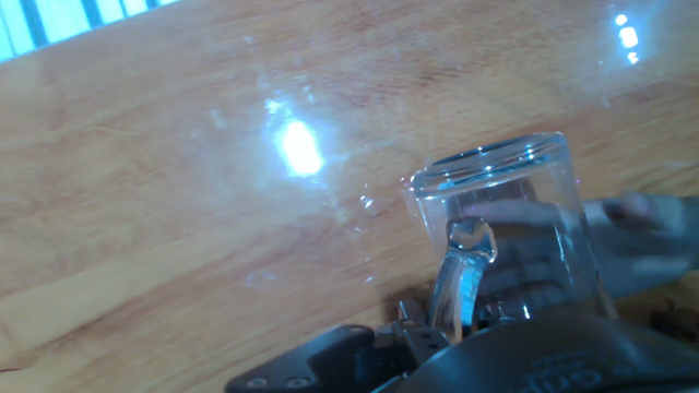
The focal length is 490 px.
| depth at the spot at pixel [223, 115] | 36 centimetres |
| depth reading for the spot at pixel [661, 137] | 35 centimetres |
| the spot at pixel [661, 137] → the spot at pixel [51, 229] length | 45 centimetres |
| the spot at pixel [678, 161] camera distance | 35 centimetres |
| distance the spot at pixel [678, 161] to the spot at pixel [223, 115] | 33 centimetres |
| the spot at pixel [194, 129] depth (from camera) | 36 centimetres |
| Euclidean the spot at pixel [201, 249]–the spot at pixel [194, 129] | 9 centimetres |
